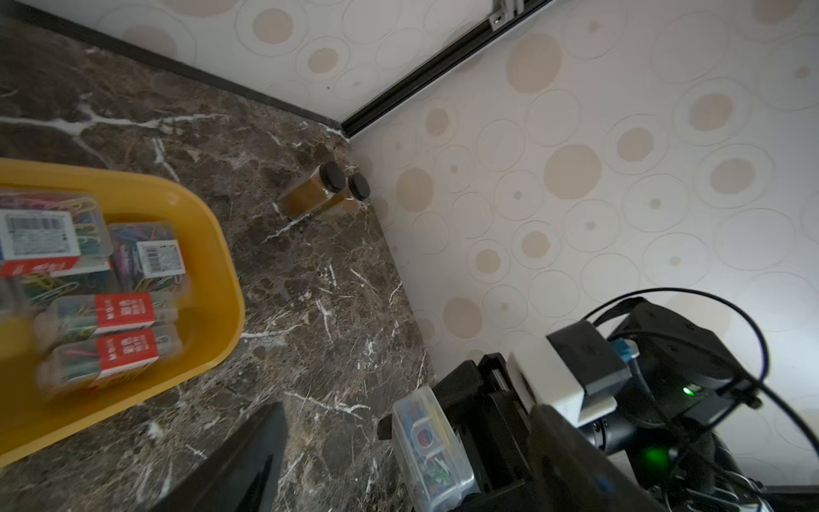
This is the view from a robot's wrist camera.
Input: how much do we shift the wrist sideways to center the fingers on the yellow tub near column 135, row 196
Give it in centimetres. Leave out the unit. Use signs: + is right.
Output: -24
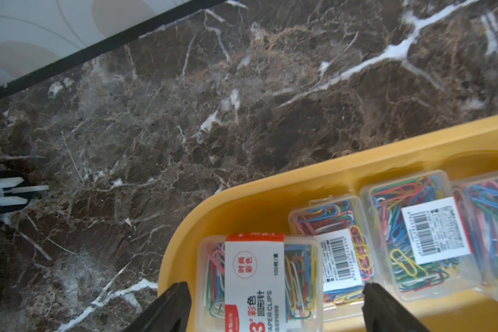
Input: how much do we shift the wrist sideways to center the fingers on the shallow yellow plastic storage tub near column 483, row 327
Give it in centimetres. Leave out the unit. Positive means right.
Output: 14
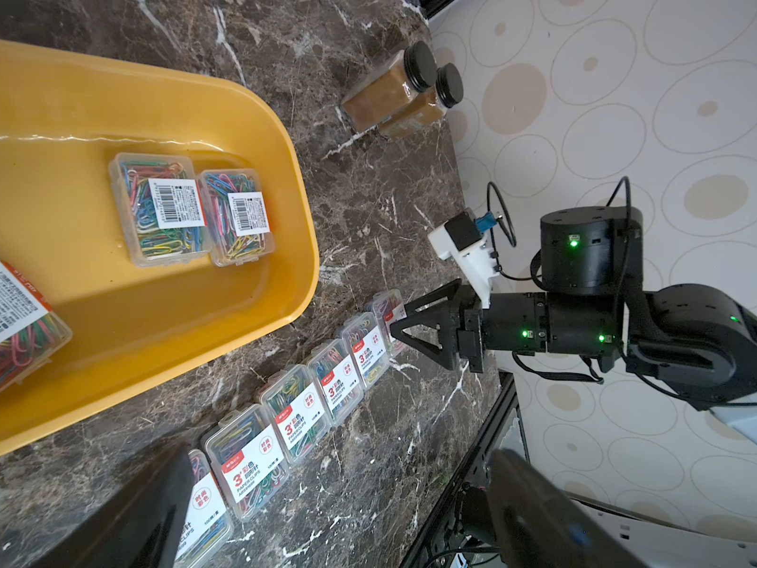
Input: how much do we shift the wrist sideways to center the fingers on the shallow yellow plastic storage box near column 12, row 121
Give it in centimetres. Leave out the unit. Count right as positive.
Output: -18
